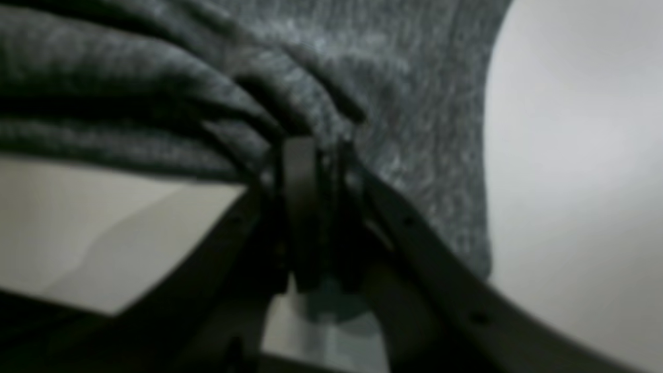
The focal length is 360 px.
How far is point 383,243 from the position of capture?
0.255ft

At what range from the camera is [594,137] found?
142mm

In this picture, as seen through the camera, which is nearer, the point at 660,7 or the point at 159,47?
the point at 159,47

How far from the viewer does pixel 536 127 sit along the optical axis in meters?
0.139

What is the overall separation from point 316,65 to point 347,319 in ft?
0.275

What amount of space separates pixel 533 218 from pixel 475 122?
0.140 feet

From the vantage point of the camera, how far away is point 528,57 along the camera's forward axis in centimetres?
14.4

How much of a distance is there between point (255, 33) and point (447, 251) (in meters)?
0.089

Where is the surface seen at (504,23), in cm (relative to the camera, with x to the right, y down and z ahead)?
(6.8, -6.4, 14.5)

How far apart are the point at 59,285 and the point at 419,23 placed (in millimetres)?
146

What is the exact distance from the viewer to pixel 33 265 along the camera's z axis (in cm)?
11.1

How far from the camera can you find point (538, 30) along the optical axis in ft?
0.482

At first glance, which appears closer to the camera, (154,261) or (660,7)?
(154,261)

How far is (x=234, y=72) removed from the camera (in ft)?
0.374

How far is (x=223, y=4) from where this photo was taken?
4.63 inches

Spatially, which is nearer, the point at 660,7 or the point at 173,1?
the point at 173,1

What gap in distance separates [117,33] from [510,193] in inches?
5.47

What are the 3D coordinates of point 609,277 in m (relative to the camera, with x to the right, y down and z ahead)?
(0.102, 0.034, 0.133)

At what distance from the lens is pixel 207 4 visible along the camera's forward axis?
0.114m

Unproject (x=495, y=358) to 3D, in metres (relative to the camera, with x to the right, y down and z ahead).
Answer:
(0.023, 0.024, 0.050)
